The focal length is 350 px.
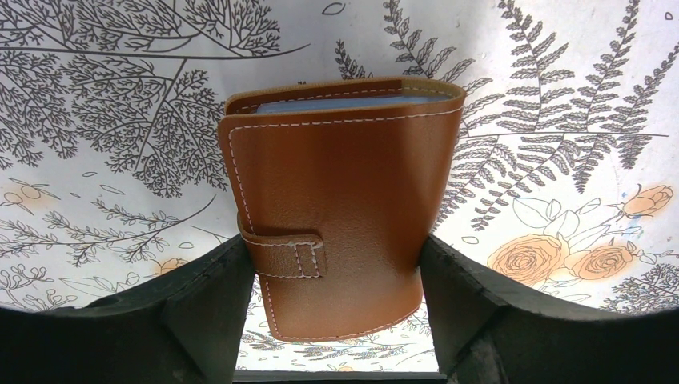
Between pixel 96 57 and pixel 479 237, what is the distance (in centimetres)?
16.5

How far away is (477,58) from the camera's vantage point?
11.2 cm

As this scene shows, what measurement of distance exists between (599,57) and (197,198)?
0.15m

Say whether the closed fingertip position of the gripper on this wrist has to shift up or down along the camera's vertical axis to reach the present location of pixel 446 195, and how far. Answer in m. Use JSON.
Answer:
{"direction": "up", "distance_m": 0.019}

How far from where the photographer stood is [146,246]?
0.524 ft

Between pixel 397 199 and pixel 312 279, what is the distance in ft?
0.14

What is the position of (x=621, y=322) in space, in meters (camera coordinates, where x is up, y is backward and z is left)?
(-0.016, -0.043, -0.035)

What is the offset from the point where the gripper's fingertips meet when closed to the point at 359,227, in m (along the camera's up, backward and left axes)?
(0.008, 0.034, -0.008)

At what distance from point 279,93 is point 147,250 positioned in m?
0.11

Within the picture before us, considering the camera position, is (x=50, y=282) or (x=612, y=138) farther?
(x=50, y=282)

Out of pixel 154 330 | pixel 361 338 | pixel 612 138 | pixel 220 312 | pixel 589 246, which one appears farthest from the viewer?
pixel 361 338

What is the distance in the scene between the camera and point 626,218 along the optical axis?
156mm

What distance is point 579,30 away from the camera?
10.7 centimetres

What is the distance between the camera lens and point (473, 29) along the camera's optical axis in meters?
0.11

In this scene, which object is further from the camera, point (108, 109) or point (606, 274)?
point (606, 274)

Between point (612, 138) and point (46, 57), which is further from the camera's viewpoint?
point (612, 138)

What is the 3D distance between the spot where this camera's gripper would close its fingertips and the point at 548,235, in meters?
0.10

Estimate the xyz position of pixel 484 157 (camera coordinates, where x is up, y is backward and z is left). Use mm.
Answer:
(15, -135, -56)

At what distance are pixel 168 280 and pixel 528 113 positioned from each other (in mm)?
129

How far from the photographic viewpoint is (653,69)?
0.379 ft

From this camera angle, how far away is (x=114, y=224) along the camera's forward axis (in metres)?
0.15

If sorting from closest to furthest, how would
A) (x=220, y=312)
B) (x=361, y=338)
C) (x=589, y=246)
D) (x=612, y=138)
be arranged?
(x=220, y=312), (x=612, y=138), (x=589, y=246), (x=361, y=338)

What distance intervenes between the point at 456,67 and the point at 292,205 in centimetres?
7.0

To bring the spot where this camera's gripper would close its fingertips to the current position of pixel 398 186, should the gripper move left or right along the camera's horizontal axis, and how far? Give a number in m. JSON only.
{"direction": "right", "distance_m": 0.020}

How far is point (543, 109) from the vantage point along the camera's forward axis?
123mm

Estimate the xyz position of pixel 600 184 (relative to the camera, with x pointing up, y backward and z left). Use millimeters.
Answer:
(5, -144, -110)

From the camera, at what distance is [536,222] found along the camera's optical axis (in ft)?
0.51
